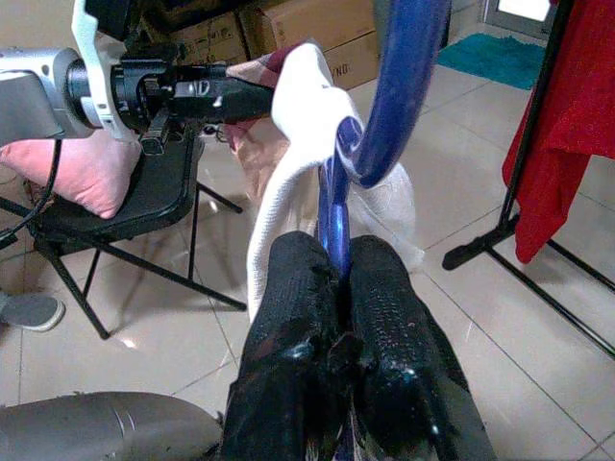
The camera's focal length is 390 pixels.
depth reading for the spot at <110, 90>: 0.25 meters
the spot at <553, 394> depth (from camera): 0.78 meters
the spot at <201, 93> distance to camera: 0.25 meters
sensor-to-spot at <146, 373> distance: 0.99 meters
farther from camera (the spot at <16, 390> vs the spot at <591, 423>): the spot at <16, 390>
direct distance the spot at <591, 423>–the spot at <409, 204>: 0.88 meters
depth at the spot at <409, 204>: 0.13 meters
